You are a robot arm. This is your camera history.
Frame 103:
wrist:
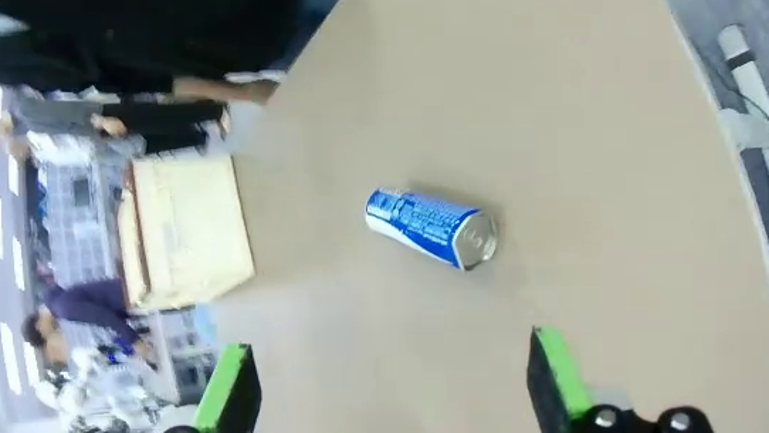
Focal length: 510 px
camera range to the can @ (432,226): 410 millimetres
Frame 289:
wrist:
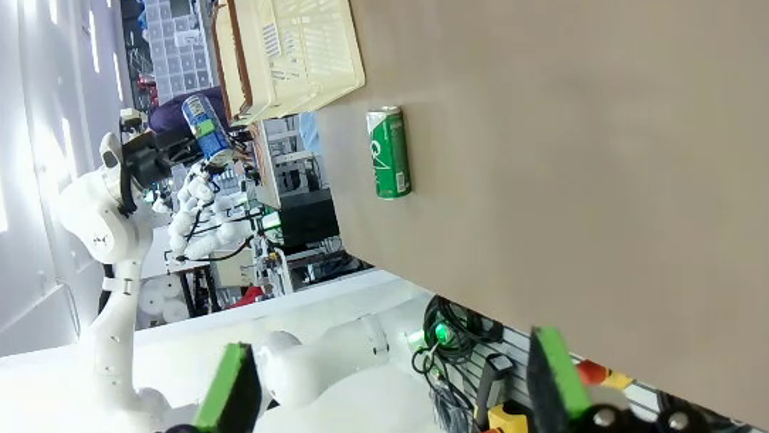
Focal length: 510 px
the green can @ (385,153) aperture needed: 51 millimetres
